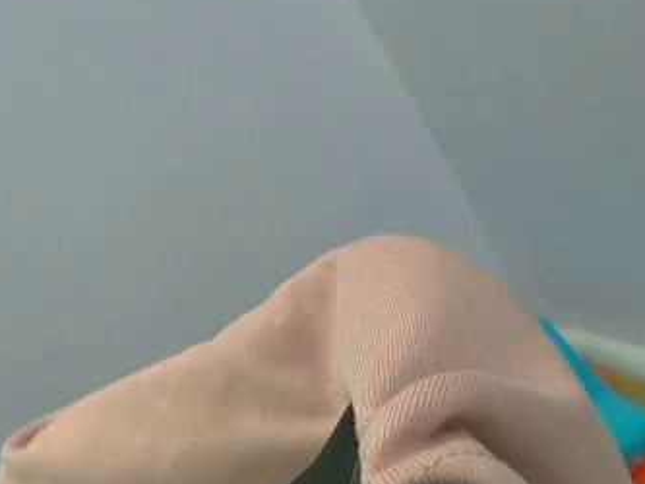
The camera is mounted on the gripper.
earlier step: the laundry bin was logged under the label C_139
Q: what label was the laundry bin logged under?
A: it was logged under C_139.
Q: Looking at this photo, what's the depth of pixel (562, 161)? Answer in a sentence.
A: The z-distance from the camera to pixel (562, 161) is 71.4 cm.
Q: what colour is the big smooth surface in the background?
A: it's a plain grey, with a slightly bluish tint.
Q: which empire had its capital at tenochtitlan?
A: the aztec empire
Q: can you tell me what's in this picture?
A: a piece of peach-pink ribbed fabric is bunched up close to the camera in front of a plain grey surface, with some bright blue, red and yellowish bits peeking out at the lower right.
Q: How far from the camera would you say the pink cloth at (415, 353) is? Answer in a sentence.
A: The distance between the lens and the pink cloth at (415, 353) is 11.9 cm.
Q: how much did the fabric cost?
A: i can't tell what it cost from a photo.
